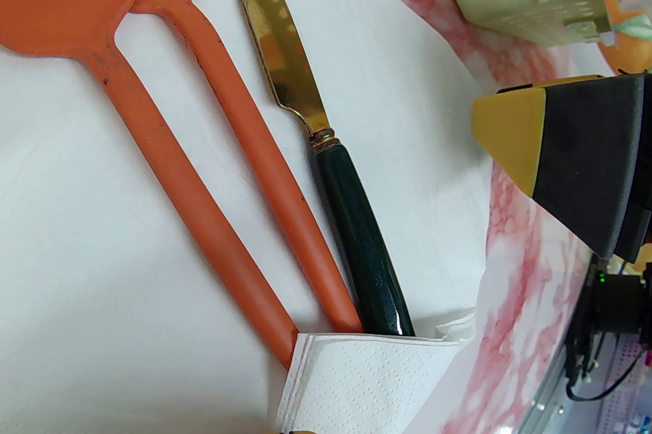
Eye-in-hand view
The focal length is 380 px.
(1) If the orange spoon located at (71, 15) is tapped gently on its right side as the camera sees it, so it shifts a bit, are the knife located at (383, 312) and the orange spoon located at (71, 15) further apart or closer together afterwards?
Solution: further apart
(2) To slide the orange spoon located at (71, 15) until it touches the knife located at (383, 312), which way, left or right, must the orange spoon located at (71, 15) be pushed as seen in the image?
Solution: right
